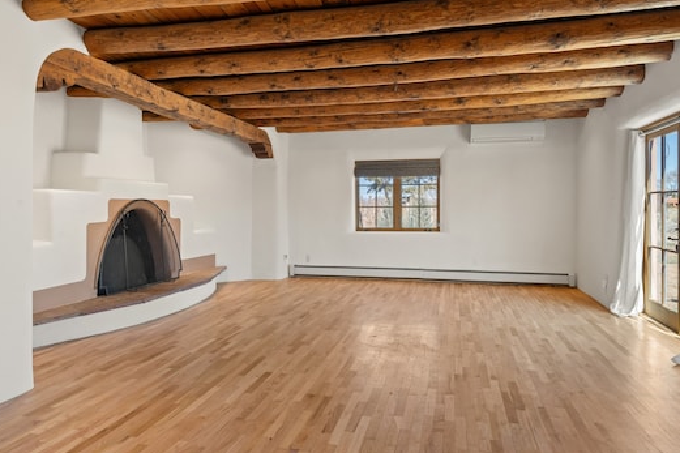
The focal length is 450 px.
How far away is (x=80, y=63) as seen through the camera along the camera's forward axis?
350cm

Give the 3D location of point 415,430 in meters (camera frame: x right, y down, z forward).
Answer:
(0.41, 1.10, 2.50)

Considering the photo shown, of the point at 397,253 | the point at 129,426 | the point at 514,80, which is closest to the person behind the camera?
the point at 129,426

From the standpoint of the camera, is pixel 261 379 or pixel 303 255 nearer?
pixel 261 379

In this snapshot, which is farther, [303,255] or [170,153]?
[303,255]

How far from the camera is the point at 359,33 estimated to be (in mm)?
3210

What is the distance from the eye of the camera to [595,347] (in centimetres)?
394

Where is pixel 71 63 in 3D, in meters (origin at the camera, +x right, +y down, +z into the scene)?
(-2.05, -1.24, 3.43)

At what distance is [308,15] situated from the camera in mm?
3214

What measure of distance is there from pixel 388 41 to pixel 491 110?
9.60ft

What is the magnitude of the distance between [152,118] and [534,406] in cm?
554

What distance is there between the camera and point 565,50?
12.0 ft

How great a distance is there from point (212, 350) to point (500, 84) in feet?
12.5

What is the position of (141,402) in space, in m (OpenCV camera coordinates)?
(-1.23, 1.09, 2.89)

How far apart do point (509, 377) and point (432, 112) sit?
12.6ft

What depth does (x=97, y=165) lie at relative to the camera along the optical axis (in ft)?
15.9

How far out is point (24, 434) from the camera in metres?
2.49

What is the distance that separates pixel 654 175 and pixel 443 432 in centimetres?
400

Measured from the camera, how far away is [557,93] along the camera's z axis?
521cm

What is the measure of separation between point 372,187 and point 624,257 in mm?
3927

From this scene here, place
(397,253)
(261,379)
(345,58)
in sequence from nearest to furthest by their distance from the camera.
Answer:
(261,379)
(345,58)
(397,253)

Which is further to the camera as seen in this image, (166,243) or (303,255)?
(303,255)

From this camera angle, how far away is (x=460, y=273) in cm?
727
